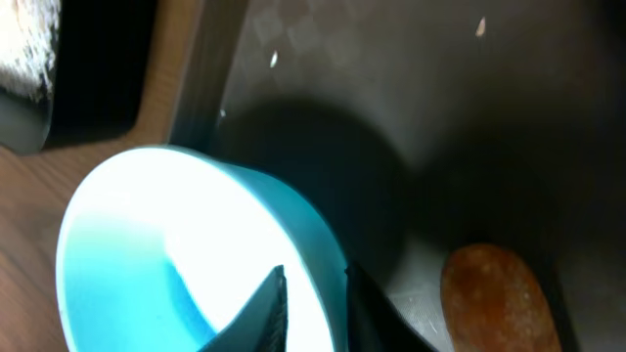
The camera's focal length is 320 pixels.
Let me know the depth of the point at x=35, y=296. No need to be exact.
Somewhere near 23 cm.
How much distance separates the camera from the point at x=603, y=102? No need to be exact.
9 cm or so.
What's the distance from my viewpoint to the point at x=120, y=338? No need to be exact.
The depth is 14 cm.
